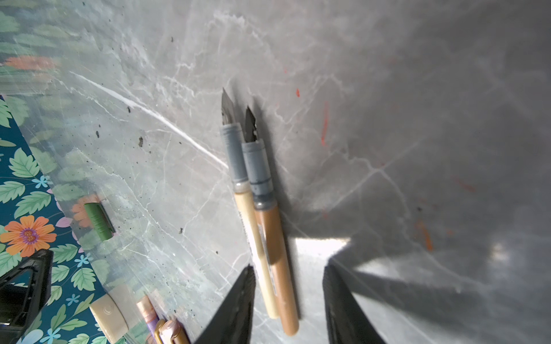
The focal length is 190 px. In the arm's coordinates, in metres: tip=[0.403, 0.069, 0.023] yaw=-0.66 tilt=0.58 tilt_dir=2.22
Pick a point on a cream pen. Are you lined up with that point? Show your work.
Cream pen: at (254, 226)
Spot straight below the gripper: (297, 259)
Error right in the image ≈ -0.020 m
Error up in the image ≈ 0.019 m
Image right, in the arm's axes = (cos(yaw), sin(yaw)) = (cos(-0.66), sin(-0.66)) = (0.790, -0.613)
Image up, in the arm's axes = (-sin(yaw), cos(yaw)) = (0.613, 0.790)
Move = error right · image right + error up · image up = -0.020 · (0.790, -0.613) + 0.019 · (0.613, 0.790) = (-0.004, 0.027) m
Target = tip + move = (0.403, 0.069) + (-0.004, 0.027) = (0.399, 0.096) m
Distance to move = √((-0.004)² + 0.027²) = 0.027 m
Lined up (within 0.02 m)? 0.027 ≥ 0.02, so no
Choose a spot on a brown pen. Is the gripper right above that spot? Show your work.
Brown pen: at (275, 238)
Spot straight below the gripper: (297, 259)
Error right in the image ≈ -0.008 m
Error up in the image ≈ 0.015 m
Image right, in the arm's axes = (cos(yaw), sin(yaw)) = (cos(-0.66), sin(-0.66)) = (0.790, -0.613)
Image up, in the arm's axes = (-sin(yaw), cos(yaw)) = (0.613, 0.790)
Move = error right · image right + error up · image up = -0.008 · (0.790, -0.613) + 0.015 · (0.613, 0.790) = (0.003, 0.017) m
Target = tip + move = (0.403, 0.069) + (0.003, 0.017) = (0.406, 0.086) m
Distance to move = √(0.003² + 0.017²) = 0.017 m
Lined up (within 0.02 m)? 0.017 < 0.02, so yes
